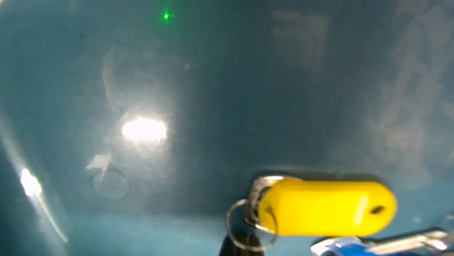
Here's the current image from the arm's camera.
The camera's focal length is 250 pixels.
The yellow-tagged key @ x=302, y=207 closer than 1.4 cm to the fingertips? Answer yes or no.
No.

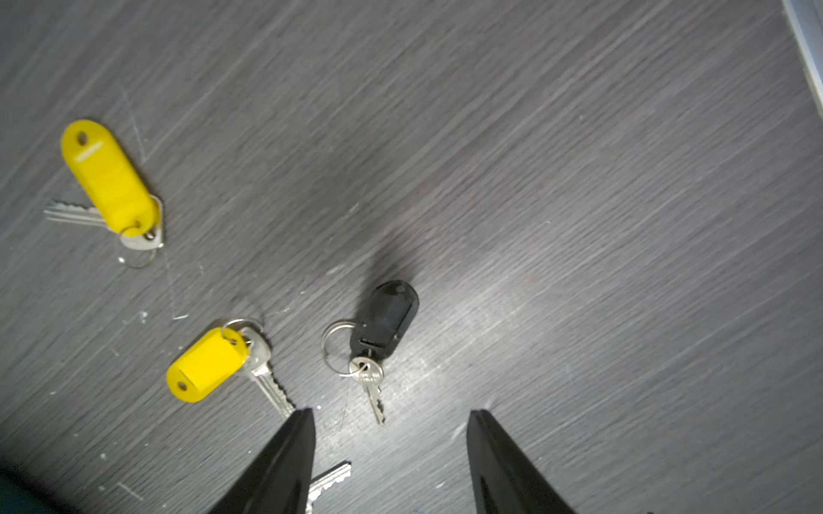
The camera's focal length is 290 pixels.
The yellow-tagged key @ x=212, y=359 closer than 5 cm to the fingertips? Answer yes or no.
No.

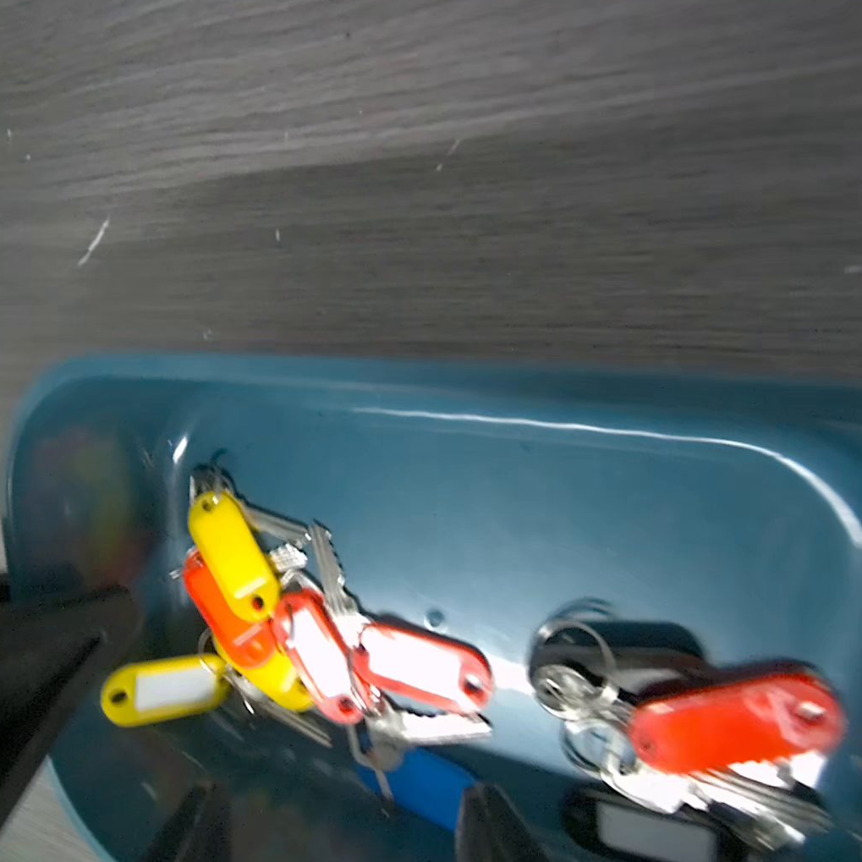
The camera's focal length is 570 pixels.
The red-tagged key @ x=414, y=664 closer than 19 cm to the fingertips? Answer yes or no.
Yes.

